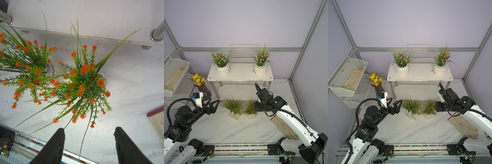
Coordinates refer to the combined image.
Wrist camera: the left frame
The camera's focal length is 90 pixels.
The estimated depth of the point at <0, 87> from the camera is 439 mm.
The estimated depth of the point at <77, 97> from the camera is 167 mm.
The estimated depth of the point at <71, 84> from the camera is 164 mm.
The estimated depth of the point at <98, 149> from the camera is 303 mm.
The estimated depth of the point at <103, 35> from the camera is 241 mm.
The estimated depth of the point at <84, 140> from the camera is 318 mm.
